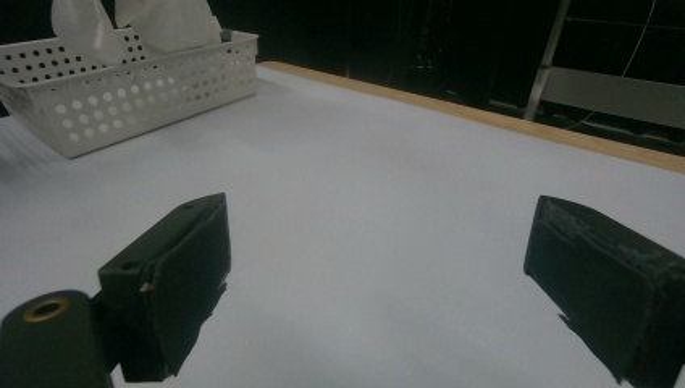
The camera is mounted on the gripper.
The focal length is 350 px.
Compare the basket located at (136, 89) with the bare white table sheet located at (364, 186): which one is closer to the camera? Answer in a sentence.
Between the bare white table sheet located at (364, 186) and the basket located at (136, 89), the nearer to the camera turns out to be the bare white table sheet.
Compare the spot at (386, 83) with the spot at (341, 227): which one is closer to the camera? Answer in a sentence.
Between the spot at (341, 227) and the spot at (386, 83), the nearer to the camera turns out to be the spot at (341, 227).
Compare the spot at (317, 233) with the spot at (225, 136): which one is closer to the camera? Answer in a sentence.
Between the spot at (225, 136) and the spot at (317, 233), the nearer to the camera turns out to be the spot at (317, 233).
